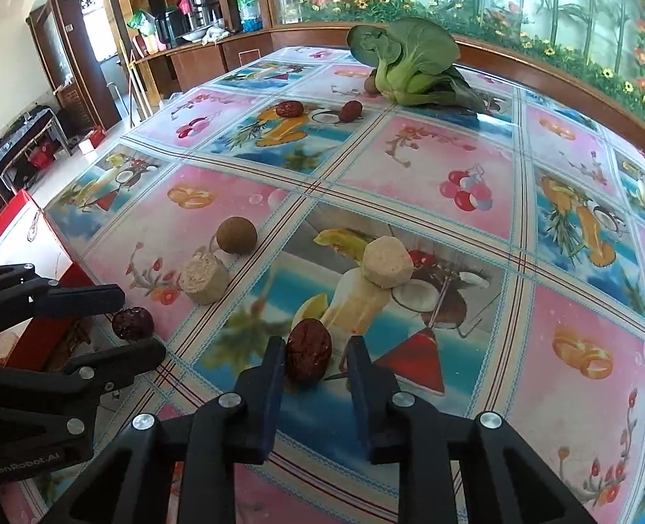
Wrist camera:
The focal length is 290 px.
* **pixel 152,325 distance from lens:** 0.136 metres
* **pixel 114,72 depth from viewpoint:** 2.523 metres
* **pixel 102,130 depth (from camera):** 2.364 metres
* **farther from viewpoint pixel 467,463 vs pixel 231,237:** pixel 231,237
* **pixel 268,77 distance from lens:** 0.365 metres
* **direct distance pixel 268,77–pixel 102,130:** 3.368 metres
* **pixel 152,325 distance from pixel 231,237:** 0.066 metres
